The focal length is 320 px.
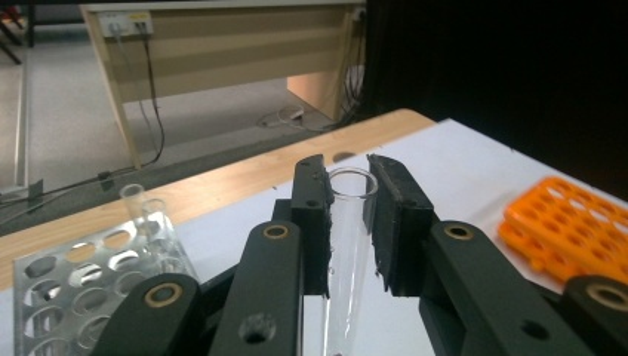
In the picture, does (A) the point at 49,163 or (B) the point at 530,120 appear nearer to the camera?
(B) the point at 530,120

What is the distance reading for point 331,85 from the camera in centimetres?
194.9

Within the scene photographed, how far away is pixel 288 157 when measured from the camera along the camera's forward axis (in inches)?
20.17

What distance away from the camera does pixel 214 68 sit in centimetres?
149.3

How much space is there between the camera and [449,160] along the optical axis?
0.504 metres

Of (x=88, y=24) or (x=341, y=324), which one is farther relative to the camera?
(x=88, y=24)

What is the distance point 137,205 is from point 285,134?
1.659 metres

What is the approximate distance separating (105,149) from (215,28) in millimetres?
848

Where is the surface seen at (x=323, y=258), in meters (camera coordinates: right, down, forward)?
(0.003, 0.021, 0.083)

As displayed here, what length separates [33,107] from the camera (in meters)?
1.952

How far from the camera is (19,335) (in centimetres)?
18.3

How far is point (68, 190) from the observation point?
136.7cm

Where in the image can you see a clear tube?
(348, 245)

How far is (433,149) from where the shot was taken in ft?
1.733

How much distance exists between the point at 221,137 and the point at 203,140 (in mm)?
98

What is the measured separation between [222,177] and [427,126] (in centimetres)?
40.7

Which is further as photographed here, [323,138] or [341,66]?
[341,66]

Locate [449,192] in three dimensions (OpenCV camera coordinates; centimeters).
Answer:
(18.8, 2.1, 43.9)
